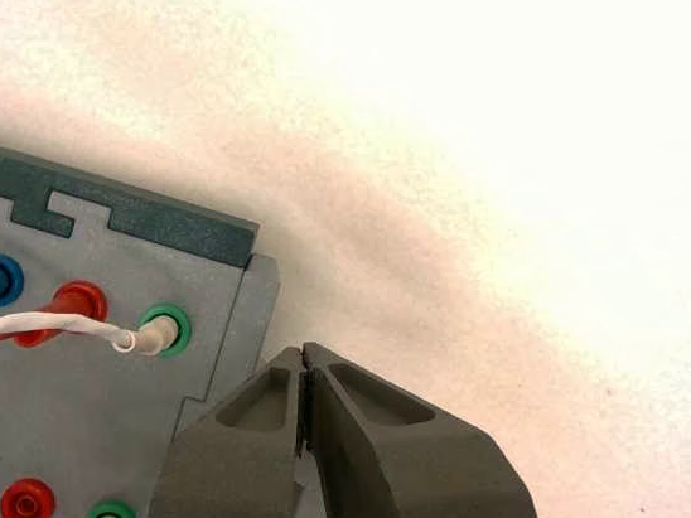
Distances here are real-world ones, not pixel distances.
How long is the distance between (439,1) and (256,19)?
0.07 m

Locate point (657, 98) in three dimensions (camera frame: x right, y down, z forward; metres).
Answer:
(0.126, -0.065, 0.240)

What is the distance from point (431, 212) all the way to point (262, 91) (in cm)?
8.6

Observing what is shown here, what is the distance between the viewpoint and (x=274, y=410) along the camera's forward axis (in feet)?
0.31

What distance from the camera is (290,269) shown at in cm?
22.4

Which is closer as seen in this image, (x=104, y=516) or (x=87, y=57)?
(x=104, y=516)

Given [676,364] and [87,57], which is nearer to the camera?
[87,57]

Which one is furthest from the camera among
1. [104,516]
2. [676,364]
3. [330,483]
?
[676,364]

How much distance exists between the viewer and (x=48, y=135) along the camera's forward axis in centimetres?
20.5

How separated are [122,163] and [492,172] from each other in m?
0.15

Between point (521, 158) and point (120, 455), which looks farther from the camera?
point (521, 158)

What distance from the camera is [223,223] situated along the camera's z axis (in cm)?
13.6

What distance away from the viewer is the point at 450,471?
76mm

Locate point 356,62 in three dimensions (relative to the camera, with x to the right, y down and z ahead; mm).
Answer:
(4, -80, 221)

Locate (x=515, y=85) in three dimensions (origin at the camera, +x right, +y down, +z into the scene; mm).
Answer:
(68, -71, 231)

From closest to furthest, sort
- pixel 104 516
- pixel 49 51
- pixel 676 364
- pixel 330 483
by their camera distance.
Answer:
pixel 330 483 < pixel 104 516 < pixel 49 51 < pixel 676 364

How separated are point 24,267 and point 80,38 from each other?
0.12 m

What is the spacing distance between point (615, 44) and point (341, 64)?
11.2 cm

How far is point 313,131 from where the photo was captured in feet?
0.72

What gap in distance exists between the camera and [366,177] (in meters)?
0.23

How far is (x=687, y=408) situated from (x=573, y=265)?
0.273 ft

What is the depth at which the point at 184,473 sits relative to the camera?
7.0 centimetres

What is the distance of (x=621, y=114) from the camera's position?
0.783 ft
